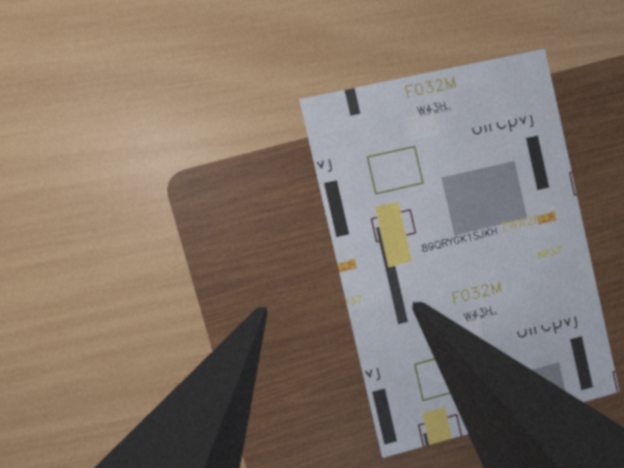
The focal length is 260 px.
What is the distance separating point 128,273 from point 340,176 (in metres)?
0.182

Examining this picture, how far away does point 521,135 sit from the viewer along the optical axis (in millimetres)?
217

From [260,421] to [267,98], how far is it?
10.11 inches

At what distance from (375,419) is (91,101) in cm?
33.5

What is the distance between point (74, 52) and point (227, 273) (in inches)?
8.11

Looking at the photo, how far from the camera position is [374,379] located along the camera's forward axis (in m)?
0.211

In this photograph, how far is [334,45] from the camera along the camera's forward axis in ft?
0.696

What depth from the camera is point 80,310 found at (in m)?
0.204

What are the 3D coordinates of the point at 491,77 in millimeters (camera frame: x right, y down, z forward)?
(149, -130, 216)

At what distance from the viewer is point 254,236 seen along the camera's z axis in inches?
8.23

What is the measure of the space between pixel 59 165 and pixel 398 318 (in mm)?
290

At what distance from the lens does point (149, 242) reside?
20.7 cm

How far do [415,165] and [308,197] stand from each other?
91mm

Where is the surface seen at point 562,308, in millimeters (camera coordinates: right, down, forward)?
(211, 62, 217)

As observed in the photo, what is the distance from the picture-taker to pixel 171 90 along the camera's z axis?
8.18 inches

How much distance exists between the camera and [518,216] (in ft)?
0.710

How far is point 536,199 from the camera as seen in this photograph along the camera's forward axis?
0.712ft

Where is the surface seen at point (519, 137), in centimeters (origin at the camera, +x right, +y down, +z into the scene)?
(17.3, -8.1, 21.7)
